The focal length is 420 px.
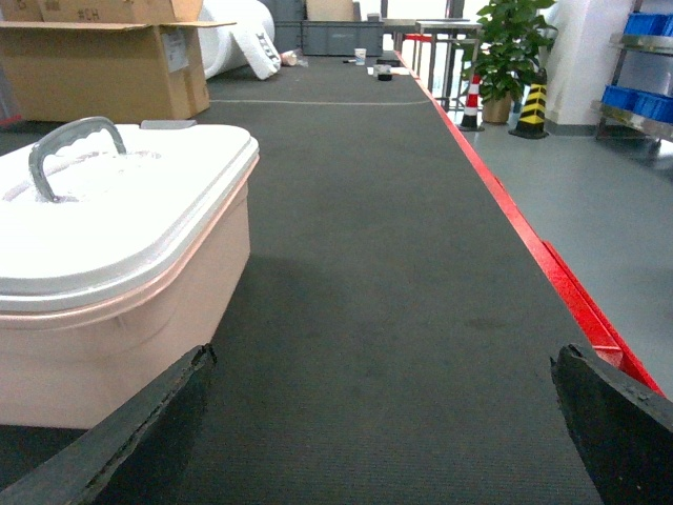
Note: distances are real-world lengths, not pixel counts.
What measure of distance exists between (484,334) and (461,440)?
0.14m

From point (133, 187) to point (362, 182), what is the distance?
20.89 inches

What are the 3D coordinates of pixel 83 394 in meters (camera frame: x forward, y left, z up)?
(0.285, 0.177, -0.090)

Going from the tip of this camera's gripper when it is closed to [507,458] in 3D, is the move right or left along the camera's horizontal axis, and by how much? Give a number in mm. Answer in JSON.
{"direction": "right", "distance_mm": 115}

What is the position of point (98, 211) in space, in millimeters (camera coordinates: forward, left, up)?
(292, 171, 35)

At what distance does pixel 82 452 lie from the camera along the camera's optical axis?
0.07 m

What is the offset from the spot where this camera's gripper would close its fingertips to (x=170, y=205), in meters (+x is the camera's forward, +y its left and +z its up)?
(0.201, 0.133, 0.064)

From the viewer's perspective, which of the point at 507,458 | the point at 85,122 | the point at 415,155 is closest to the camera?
the point at 507,458

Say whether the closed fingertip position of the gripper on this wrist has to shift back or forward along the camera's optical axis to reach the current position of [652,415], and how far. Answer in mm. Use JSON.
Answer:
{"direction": "back", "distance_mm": 29}

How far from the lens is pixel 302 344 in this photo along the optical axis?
1.378 feet

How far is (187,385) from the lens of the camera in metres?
0.09

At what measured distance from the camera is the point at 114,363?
27.0 cm

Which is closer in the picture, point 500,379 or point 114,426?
point 114,426

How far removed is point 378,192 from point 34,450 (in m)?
0.60

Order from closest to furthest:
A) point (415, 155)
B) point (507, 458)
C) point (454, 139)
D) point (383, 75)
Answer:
1. point (507, 458)
2. point (415, 155)
3. point (454, 139)
4. point (383, 75)

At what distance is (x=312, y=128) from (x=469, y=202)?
23.19 inches

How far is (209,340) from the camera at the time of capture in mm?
396

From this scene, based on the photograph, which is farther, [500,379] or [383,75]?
[383,75]

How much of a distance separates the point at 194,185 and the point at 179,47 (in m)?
1.04

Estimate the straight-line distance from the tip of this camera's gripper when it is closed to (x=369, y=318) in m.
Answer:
0.36

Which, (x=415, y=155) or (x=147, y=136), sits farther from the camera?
(x=415, y=155)

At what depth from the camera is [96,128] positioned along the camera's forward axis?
372 millimetres

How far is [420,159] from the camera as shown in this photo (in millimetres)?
939

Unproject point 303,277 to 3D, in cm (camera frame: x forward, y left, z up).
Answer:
(52.3, 4.9, -1.9)

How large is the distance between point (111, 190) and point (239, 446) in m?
0.22

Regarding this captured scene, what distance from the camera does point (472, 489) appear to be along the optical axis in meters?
0.30

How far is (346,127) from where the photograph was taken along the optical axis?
117.9cm
